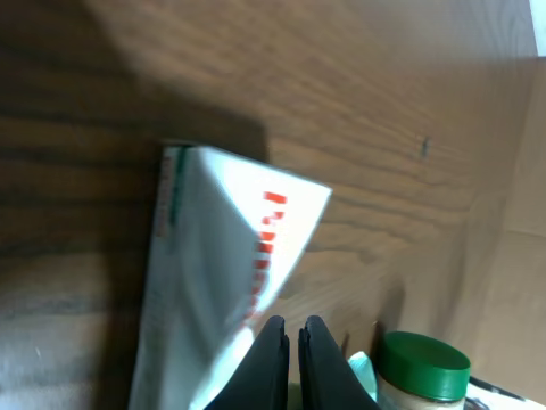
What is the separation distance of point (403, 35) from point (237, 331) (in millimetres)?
203

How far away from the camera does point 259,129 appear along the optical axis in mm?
137

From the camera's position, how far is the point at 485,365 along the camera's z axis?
93.8 cm

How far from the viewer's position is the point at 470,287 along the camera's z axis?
0.644 metres

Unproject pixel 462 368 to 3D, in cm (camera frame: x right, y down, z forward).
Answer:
(13.7, 11.8, 25.8)

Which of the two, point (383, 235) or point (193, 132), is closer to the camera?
point (193, 132)

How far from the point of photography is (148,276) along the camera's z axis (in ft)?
0.361

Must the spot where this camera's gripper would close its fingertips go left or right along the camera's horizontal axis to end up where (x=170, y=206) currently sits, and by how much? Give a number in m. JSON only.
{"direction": "left", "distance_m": 0.032}

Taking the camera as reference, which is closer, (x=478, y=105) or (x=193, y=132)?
(x=193, y=132)

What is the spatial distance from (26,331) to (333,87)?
0.146 metres

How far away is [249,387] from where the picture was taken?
61mm

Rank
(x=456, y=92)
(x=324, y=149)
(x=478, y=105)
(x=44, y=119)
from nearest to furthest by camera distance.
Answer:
(x=44, y=119) < (x=324, y=149) < (x=456, y=92) < (x=478, y=105)

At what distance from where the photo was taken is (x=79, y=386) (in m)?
0.101

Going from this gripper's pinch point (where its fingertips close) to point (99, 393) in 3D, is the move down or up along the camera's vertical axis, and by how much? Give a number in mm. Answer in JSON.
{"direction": "down", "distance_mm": 20}

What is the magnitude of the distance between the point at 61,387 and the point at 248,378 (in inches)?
2.49

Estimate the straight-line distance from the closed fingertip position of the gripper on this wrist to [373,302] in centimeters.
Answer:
19.1

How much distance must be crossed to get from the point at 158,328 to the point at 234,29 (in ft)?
0.312

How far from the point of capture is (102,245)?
0.324 ft

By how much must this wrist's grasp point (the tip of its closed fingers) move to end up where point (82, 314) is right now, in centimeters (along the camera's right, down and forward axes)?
(-5.3, -0.5, 0.3)

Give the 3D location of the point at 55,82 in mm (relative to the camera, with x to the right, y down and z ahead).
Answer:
(-48, -27, 83)

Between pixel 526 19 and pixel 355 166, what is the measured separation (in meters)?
0.609

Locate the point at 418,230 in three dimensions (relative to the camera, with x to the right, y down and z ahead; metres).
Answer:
(0.128, 0.023, 0.320)

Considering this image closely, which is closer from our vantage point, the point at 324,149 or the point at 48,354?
the point at 48,354

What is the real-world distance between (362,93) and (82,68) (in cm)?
14.4

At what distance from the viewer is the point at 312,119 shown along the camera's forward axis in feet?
0.534

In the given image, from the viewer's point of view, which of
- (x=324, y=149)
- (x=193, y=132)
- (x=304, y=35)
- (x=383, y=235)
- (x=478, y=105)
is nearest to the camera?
(x=193, y=132)

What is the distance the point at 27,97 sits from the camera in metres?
0.080
